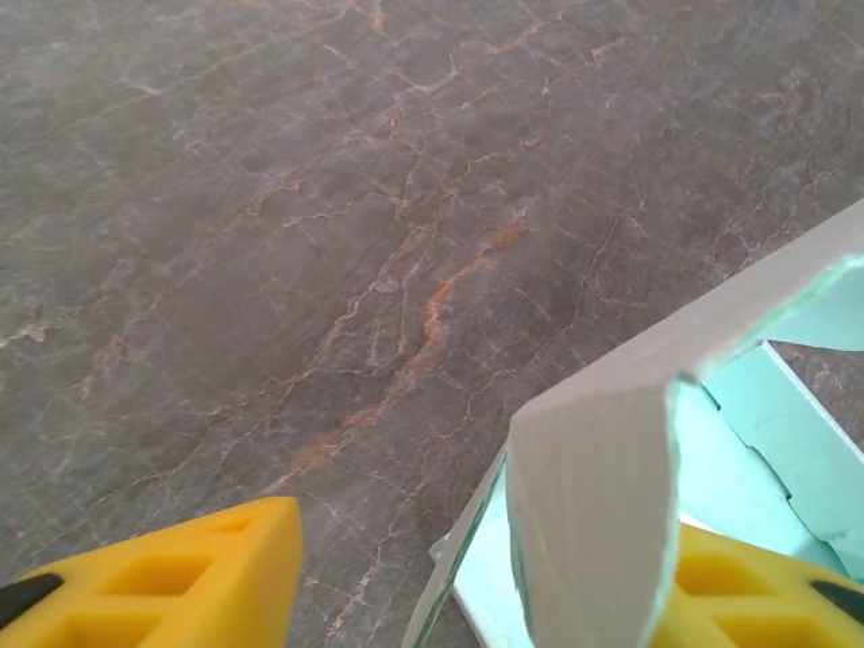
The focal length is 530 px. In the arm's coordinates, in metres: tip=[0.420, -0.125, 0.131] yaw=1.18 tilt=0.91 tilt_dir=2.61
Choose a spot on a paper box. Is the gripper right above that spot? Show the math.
Paper box: pixel (691, 421)
Going straight down, the gripper lands at: (379, 552)
Gap right in the image ≈ 0.138 m
Gap up in the image ≈ 0.054 m
Image right, in the arm's axes = (cos(yaw), sin(yaw)) = (cos(1.18), sin(1.18)) = (0.381, 0.925)
Image up, in the arm's axes = (-sin(yaw), cos(yaw)) = (-0.925, 0.381)
Move = gap right · image right + gap up · image up = 0.138 · (0.381, 0.925) + 0.054 · (-0.925, 0.381) = (0.003, 0.148) m
Goal = tip + move = (0.420, -0.125) + (0.003, 0.148) = (0.423, 0.023) m
Length of the move = √(0.003² + 0.148²) = 0.148 m
Lined up (within 0.02 m)? 0.148 ≥ 0.02, so no
